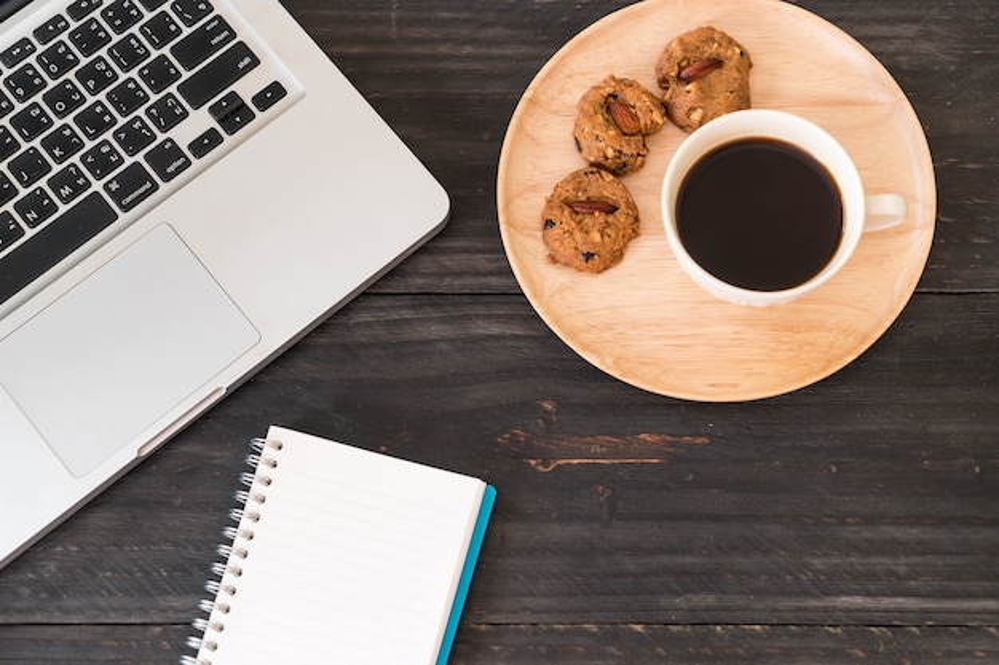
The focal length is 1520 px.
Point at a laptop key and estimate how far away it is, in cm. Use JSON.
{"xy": [217, 75], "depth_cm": 75.8}
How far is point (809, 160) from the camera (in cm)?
72.1
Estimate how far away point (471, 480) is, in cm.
74.5
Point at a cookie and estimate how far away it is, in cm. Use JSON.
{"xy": [702, 77], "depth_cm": 73.1}
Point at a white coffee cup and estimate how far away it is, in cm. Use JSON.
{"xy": [792, 137], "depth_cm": 71.8}
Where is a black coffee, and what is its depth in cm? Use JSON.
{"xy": [760, 214], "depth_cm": 72.9}
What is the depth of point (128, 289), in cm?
75.6
